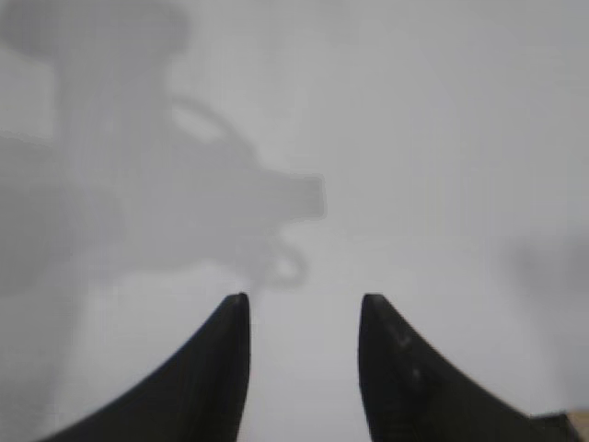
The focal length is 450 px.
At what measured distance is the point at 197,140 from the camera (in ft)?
0.701

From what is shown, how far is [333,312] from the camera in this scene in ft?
0.726

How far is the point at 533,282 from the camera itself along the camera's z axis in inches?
9.10

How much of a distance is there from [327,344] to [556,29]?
0.643ft

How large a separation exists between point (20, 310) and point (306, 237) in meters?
0.134

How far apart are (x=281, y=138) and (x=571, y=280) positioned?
0.539 feet

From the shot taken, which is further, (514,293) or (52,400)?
(514,293)

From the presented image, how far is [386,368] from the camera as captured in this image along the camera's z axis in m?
0.091

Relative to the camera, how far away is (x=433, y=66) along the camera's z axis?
22.5 centimetres

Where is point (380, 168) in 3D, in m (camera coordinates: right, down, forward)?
(0.042, -0.018, 0.223)

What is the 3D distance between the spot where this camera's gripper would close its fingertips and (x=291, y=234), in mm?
100

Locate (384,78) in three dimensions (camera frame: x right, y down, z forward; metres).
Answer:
(0.044, -0.062, 0.222)

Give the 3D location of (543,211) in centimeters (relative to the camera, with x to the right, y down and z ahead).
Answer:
(12.6, 0.3, 23.1)

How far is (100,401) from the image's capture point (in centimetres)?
21.1

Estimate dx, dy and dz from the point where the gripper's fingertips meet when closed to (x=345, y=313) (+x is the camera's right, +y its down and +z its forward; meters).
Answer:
(0.023, 0.022, 0.101)

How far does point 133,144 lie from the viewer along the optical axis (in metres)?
0.211

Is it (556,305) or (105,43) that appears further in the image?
(556,305)

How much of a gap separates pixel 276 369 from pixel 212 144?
11.2 cm

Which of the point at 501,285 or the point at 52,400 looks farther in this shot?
the point at 501,285

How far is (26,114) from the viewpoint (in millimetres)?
206

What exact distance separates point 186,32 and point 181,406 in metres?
0.184

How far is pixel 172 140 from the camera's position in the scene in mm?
213

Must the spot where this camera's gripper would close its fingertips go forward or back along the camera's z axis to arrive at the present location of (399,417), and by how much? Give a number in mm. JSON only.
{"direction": "back", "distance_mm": 39}

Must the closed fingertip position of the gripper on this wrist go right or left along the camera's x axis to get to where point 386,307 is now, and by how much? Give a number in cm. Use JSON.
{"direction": "right", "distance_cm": 1.9}

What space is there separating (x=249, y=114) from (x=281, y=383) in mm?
130
